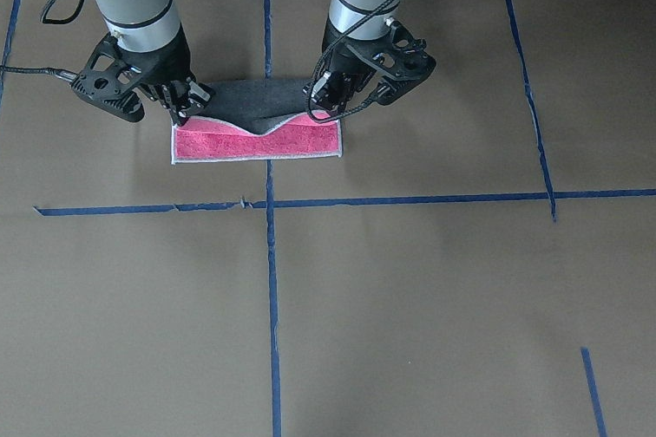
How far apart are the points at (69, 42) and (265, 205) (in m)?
0.401
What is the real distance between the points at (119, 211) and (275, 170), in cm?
22.1
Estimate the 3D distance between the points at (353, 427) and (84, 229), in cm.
43.2
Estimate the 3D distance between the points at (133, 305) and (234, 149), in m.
0.248
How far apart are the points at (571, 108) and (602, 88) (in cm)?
6.2
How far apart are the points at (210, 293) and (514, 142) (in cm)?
48.7
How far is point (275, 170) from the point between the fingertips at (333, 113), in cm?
11.6
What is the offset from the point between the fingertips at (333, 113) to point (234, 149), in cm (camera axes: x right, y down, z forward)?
-14.1, 5.2, 1.3
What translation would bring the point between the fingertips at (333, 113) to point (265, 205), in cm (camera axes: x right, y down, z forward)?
-9.4, 12.8, -1.4
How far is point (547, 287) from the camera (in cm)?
80.6
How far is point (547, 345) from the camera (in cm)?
77.0
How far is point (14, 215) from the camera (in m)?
0.813
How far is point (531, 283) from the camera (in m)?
0.808
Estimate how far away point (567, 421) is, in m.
0.728
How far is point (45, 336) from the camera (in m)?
0.753
